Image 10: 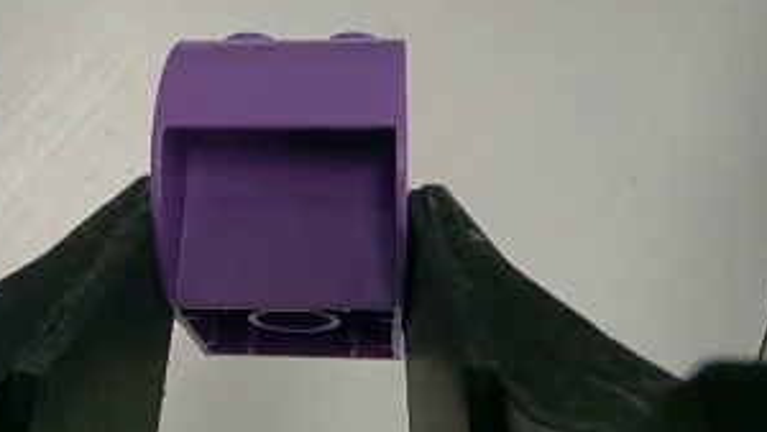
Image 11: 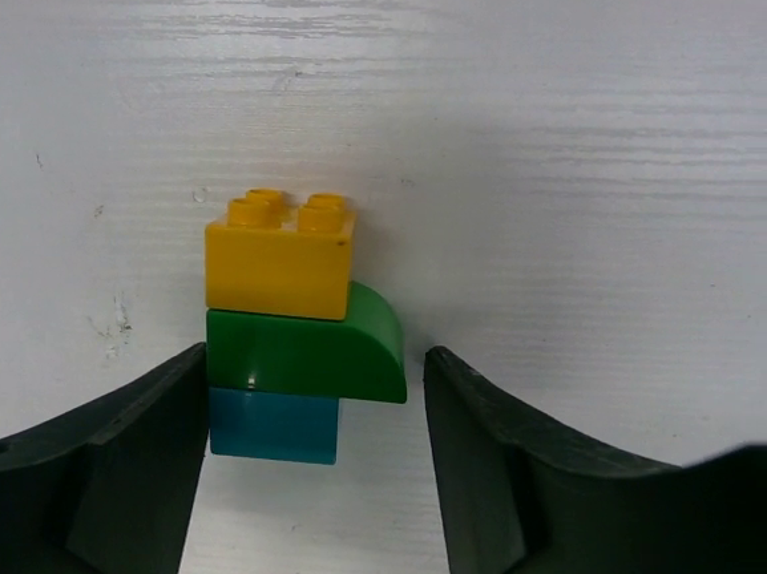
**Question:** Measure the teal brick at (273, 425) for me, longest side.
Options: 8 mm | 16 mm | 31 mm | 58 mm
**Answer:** 31 mm

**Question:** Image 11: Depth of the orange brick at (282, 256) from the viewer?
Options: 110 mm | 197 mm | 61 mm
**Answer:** 110 mm

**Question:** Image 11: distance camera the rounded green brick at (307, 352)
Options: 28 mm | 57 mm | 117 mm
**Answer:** 117 mm

